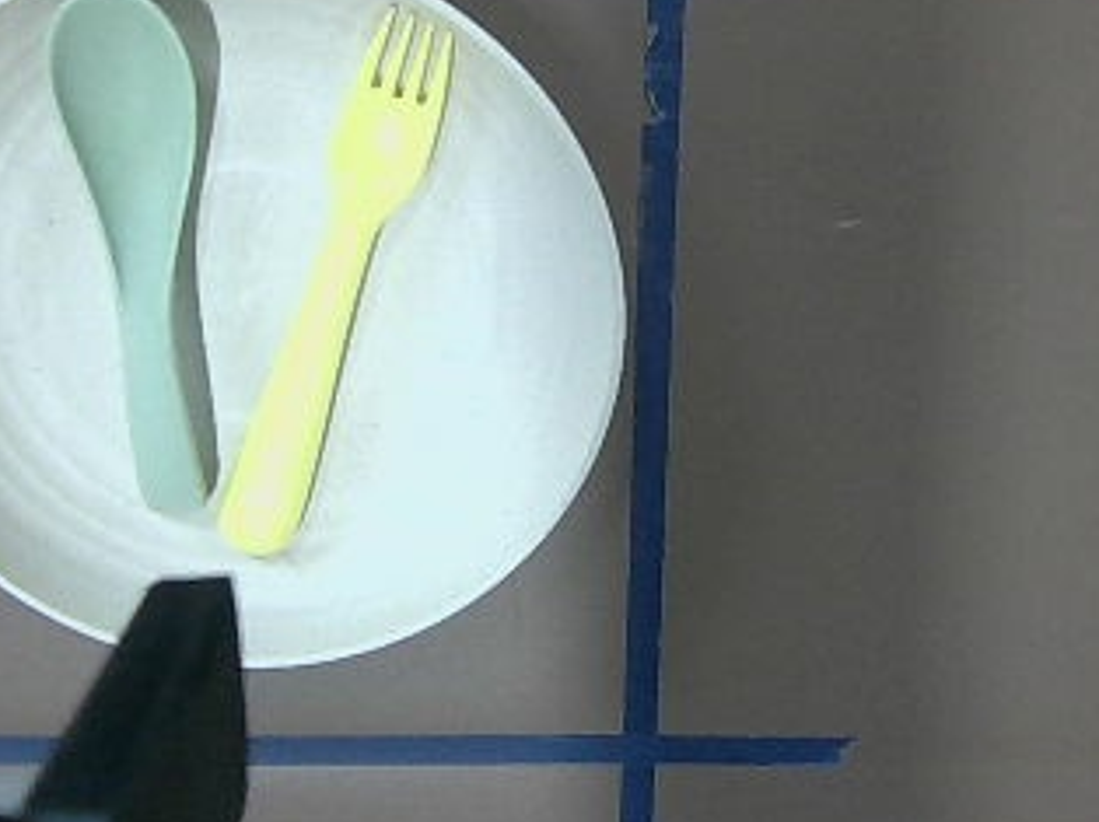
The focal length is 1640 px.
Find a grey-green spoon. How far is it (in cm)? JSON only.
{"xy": [127, 85], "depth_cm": 41.9}
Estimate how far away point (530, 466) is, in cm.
44.7
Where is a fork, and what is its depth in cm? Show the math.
Position in the image: (390, 120)
Endpoints: (248, 550), (424, 22)
Apparent size = sqrt((424 - 248)^2 + (550 - 22)^2) = 557 px
Physical size: about 15.5 cm
Depth = focal length * physical size / apparent size = 1640 * 15.5 / 557 = 45.6 cm
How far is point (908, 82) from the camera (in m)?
0.429
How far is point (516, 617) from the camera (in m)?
0.475
